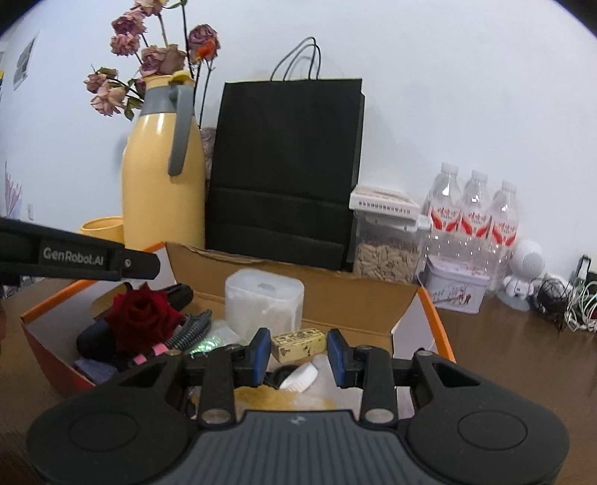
In the real scene, pixel (168, 331) and pixel (322, 228) are separated by 30.0 cm, point to point.
Between pixel (168, 331) and pixel (406, 254), the more distant from the lens is pixel (406, 254).
Pixel (318, 312) sits 31.9 cm from the camera.
The straight-line distance between pixel (406, 254) and pixel (390, 388) is 35.1 cm.
Along the camera's viewing axis, pixel (385, 310) is 29.9 cm out.
Pixel (322, 228) sits 43.1 cm from the camera.
Seen from the camera, pixel (448, 269) lies at a depth of 38.2 cm.
